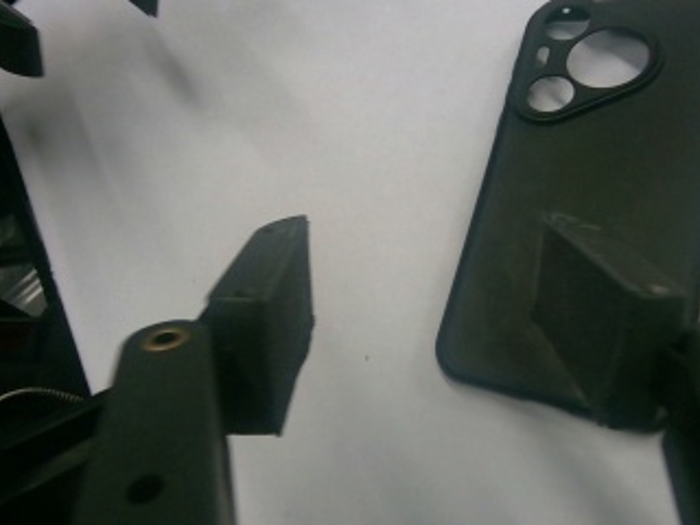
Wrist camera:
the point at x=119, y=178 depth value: 28.1 centimetres
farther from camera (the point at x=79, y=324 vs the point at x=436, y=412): The point at x=79, y=324
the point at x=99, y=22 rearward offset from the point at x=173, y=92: 6.5 centimetres
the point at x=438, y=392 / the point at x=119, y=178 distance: 22.0 centimetres
